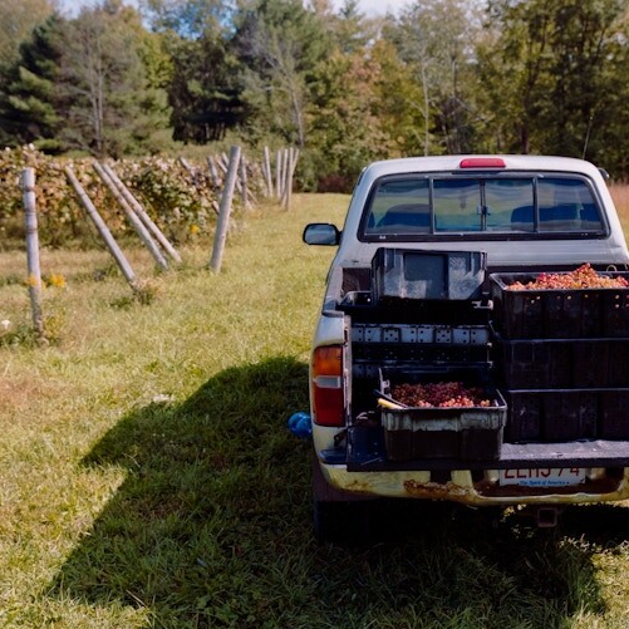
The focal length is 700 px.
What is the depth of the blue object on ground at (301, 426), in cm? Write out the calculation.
Endpoints: (301, 411), (301, 438)
True size ~ 14.2 cm
Size in the image = 438 - 411 = 27 px
Distance from the camera = focal length * true size / size in the image = 700 * 14.2 / 27 = 368.1 cm
